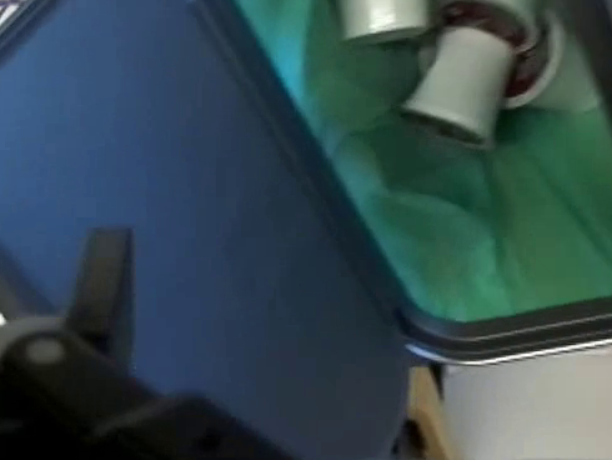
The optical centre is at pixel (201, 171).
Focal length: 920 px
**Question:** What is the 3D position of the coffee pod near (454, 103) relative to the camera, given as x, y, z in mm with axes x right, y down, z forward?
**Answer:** 114, -31, 417

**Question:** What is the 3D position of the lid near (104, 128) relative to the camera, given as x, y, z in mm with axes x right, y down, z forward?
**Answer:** -29, -13, 270

